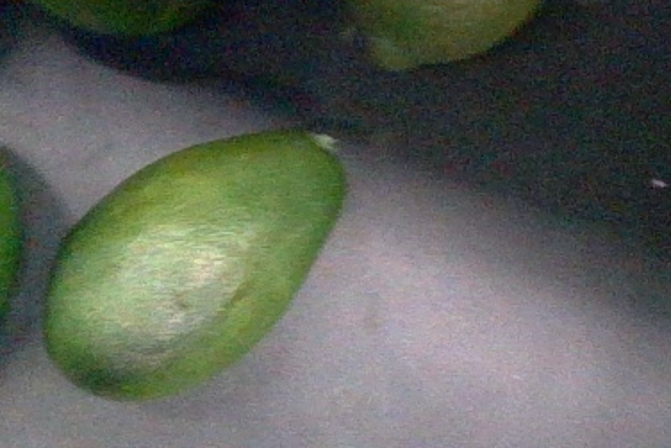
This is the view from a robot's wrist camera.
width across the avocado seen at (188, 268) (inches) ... 2
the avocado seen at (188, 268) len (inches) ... 3
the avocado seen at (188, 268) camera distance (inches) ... 6
